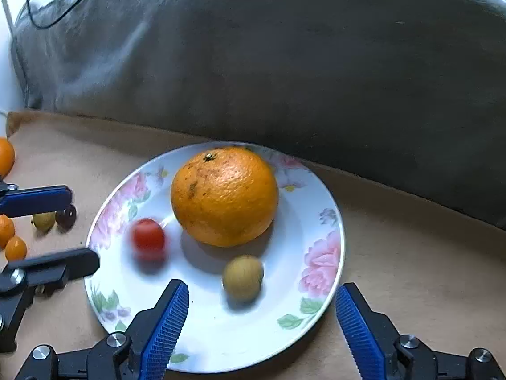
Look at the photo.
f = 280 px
In a mirrored, selfie-style preview of this shot, which way from the small brownish fruit at (243, 278) is the tomato at (148, 237): left or right? right
Does nudging the small brownish fruit at (243, 278) on its left side, as the camera sees it, move it farther or closer, relative to the tomato at (148, 237)? farther
